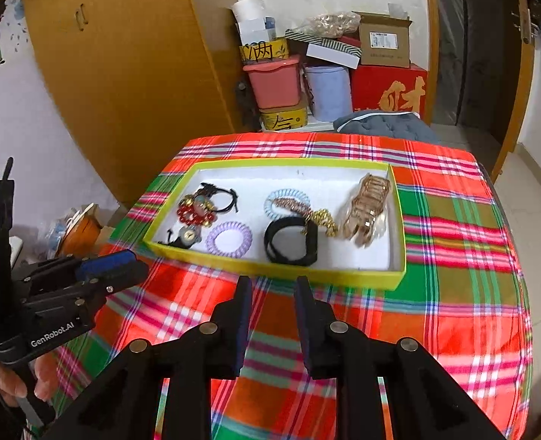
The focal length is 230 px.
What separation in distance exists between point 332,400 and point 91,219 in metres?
1.02

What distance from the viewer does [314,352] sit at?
0.07 meters

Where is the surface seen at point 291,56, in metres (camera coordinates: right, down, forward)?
(0.083, -0.671, 0.780)

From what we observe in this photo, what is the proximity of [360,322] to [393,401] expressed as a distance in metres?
0.14

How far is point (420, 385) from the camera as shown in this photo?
45 millimetres

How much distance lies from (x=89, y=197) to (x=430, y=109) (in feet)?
6.11

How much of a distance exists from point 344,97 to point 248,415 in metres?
1.07

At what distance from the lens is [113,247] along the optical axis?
29.8 cm

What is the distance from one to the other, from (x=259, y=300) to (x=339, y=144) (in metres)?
0.27

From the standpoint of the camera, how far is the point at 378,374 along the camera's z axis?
0.06 m

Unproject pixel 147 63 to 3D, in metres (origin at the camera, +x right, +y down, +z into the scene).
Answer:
(-0.394, -0.505, 0.544)

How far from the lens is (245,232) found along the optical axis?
265 millimetres

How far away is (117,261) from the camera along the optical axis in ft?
0.55

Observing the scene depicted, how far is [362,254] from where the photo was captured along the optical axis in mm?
219

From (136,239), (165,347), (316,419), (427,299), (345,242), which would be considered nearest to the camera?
(165,347)

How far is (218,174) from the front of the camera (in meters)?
0.34

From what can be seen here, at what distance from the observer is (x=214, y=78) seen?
0.61 metres

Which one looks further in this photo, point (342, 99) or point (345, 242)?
point (342, 99)

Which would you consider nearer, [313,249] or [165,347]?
[165,347]

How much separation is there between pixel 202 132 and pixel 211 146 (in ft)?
1.30

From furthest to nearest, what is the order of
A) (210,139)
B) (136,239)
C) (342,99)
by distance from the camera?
(342,99)
(210,139)
(136,239)

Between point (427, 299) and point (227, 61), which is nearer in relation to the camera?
point (427, 299)

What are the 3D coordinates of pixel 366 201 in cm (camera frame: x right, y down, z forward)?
(8.8, -1.7, 20.1)
